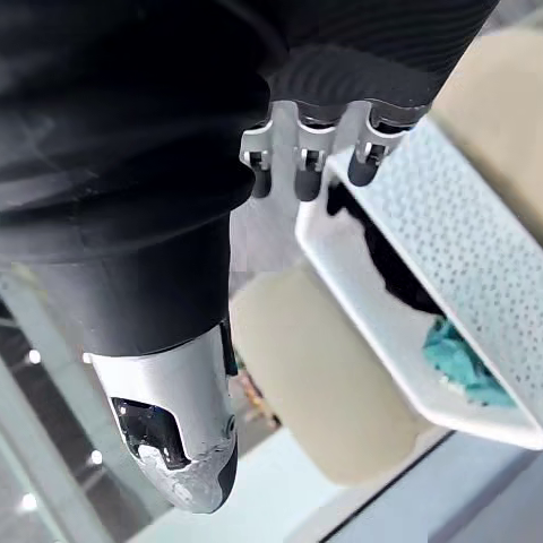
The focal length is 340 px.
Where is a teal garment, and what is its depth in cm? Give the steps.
Location: (447, 351)
Edges: (430, 330), (490, 404)
Span in the image = √((490 - 430)² + (404 - 330)²) = 95 px
Actual span ≈ 12.9 cm
Distance = focal length · actual span / span in the image = 340 · 12.9 / 95 = 46.2 cm
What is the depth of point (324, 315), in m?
0.649
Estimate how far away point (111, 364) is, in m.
0.068
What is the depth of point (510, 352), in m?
0.343
